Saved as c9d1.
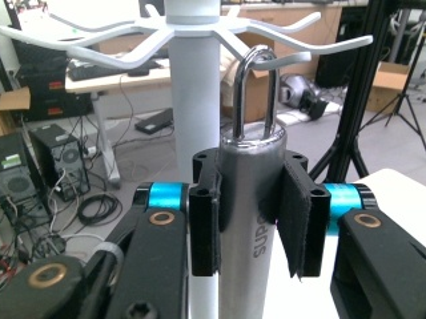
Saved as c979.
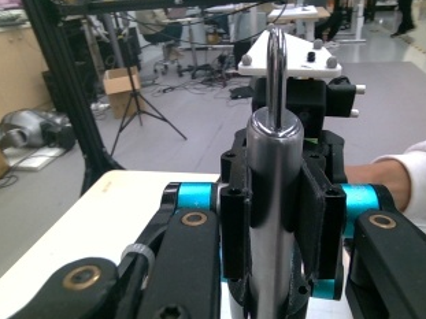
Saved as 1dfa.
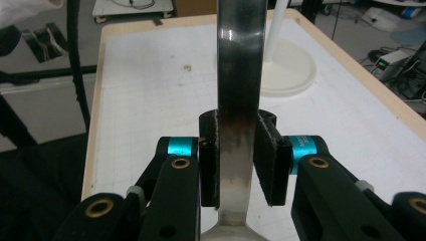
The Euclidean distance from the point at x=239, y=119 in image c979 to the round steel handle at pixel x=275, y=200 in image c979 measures 252 cm.
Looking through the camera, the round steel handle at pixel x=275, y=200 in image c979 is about 9 cm away.
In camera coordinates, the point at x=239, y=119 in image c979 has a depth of 257 cm.
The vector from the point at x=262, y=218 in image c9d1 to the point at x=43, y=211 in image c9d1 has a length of 161 cm.
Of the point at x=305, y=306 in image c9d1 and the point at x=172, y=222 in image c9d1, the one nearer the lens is the point at x=172, y=222 in image c9d1.
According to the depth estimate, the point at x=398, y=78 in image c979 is 298 cm from the camera.
